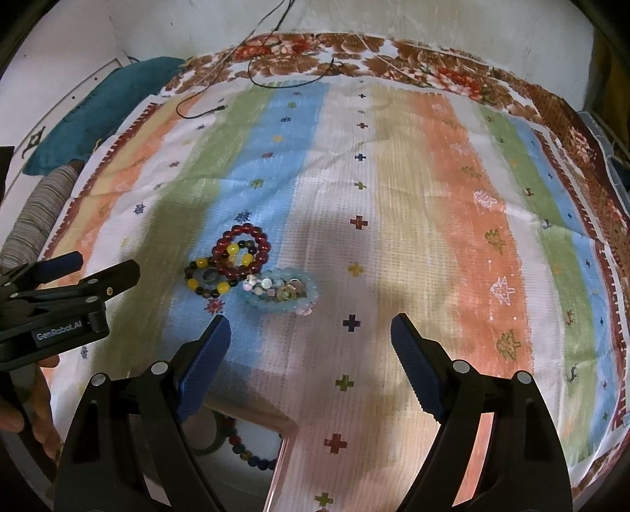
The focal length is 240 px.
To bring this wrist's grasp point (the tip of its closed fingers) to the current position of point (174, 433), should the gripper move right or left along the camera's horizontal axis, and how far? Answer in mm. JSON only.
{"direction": "left", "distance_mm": 39}

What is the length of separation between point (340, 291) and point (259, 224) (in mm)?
126

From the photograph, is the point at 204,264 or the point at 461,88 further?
the point at 461,88

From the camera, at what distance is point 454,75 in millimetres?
477

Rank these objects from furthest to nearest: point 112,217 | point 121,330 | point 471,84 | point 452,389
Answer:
point 471,84 > point 112,217 > point 121,330 > point 452,389

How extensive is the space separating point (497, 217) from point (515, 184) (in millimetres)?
130

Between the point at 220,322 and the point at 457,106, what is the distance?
0.643 m

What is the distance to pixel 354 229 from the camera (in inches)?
10.55

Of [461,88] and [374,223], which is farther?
[461,88]

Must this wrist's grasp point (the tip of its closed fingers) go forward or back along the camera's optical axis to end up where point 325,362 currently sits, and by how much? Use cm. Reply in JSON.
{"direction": "forward", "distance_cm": 7.6}

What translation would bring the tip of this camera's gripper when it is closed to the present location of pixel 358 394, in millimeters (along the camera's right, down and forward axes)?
(38, 84, 58)

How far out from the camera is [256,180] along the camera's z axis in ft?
1.050

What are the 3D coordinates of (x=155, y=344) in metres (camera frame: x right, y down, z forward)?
(-0.175, 0.096, 0.212)

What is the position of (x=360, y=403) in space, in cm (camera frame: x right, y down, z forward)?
(4.0, 12.8, 18.2)

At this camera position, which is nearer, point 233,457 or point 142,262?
point 233,457

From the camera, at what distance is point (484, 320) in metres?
0.210

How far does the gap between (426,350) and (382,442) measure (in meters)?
0.146

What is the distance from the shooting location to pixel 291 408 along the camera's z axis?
0.186 m

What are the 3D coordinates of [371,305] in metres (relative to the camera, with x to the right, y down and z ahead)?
(0.055, 0.046, 0.227)

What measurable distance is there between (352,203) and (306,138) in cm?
16.0

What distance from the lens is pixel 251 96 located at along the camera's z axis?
18.19 inches

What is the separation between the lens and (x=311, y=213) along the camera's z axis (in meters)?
0.283

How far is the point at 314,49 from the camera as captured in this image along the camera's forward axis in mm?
581

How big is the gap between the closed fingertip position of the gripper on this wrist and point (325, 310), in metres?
0.100

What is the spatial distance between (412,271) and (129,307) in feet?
1.103

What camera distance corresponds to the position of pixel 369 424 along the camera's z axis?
170 mm

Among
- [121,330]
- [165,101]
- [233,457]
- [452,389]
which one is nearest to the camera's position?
[452,389]
